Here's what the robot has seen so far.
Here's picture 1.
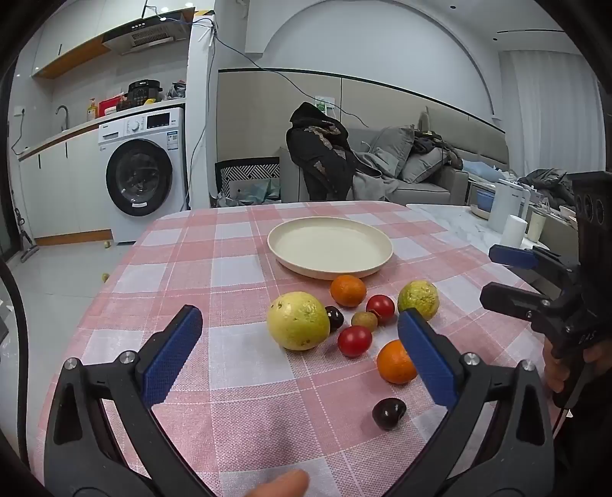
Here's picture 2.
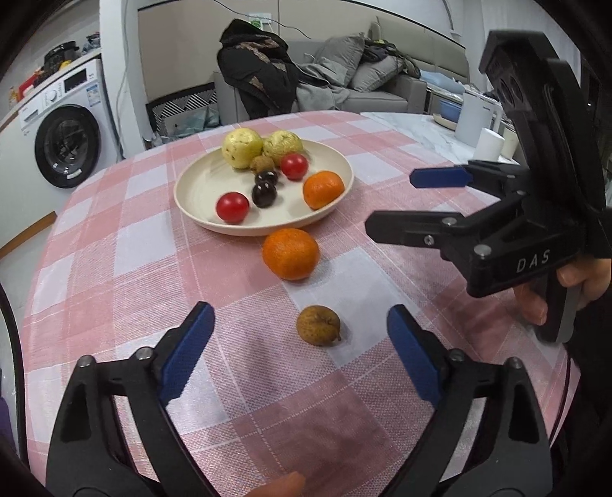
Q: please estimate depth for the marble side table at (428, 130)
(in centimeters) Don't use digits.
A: Seventy-eight centimetres.
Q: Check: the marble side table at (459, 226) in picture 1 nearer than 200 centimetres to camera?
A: Yes.
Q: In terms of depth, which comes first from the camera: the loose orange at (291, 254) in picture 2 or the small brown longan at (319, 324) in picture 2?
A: The small brown longan.
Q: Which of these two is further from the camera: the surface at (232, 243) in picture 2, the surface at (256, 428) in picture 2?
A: The surface at (232, 243) in picture 2.
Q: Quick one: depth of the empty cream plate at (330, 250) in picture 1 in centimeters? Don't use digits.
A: Thirty-eight centimetres.
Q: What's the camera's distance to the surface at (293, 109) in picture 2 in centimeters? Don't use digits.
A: One hundred eight centimetres.
